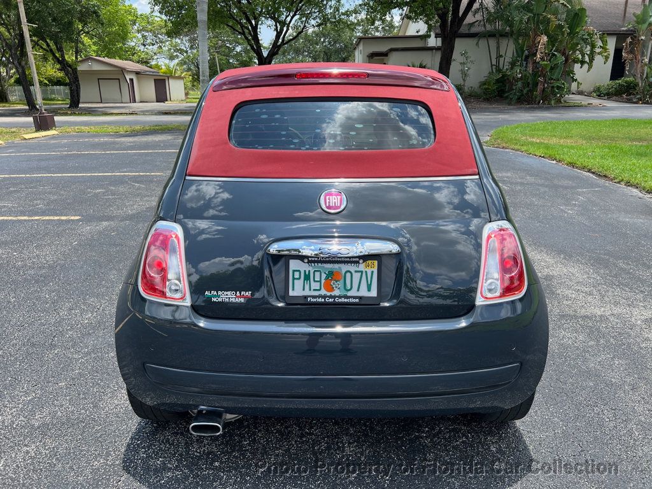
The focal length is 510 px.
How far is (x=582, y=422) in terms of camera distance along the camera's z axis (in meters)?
2.59

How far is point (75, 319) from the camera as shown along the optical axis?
3.72 meters

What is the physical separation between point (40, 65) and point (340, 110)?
58.3 meters

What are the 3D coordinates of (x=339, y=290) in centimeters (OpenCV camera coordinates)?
(5, 18, 200)

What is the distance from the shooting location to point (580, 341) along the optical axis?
342 cm

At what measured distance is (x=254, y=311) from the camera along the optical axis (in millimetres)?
2014

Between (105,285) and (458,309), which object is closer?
(458,309)

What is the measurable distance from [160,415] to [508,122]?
18.0 m

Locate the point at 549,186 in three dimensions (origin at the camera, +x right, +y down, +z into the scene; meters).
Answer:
(3.55, -0.92, 8.09)

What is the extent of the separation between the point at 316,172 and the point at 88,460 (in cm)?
167

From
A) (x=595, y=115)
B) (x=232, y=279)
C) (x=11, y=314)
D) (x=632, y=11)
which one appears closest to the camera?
(x=232, y=279)

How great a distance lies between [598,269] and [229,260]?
3.97 m

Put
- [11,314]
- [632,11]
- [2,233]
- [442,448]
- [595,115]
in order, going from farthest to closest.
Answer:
1. [632,11]
2. [595,115]
3. [2,233]
4. [11,314]
5. [442,448]

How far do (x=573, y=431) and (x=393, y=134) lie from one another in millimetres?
1715

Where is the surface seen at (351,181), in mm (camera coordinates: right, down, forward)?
(106, -268, 2150)

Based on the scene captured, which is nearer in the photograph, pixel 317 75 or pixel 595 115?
pixel 317 75

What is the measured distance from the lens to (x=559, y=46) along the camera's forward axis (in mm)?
25516

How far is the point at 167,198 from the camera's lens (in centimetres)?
219

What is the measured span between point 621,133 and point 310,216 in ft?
49.8

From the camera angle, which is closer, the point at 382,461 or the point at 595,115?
the point at 382,461

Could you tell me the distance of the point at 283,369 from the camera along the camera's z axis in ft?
6.52

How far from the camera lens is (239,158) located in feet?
7.36

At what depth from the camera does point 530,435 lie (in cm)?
252
